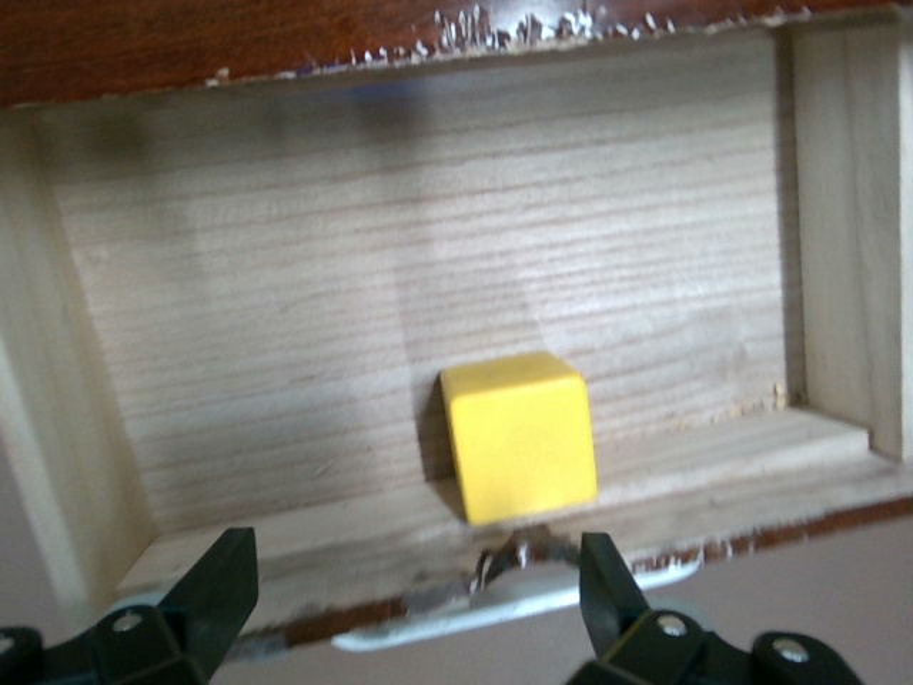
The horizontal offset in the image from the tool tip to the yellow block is 3 centimeters right.
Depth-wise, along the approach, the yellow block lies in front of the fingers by 4 centimeters.
